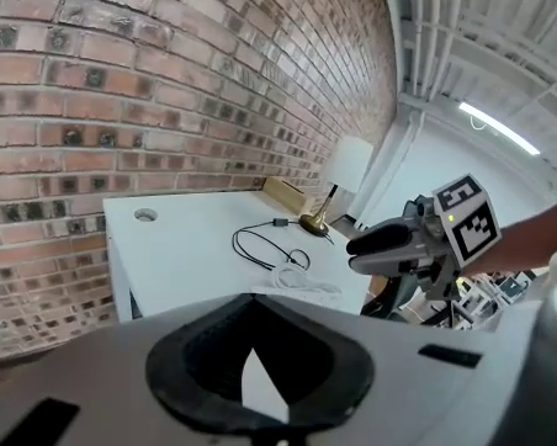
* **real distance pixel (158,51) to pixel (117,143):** 23.2 centimeters
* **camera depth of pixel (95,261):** 40.9 centimeters
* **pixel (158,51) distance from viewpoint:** 25.0 centimeters
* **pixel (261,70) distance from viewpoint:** 49.2 centimeters
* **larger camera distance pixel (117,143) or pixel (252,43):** pixel (252,43)
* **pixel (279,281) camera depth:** 37.7 centimeters
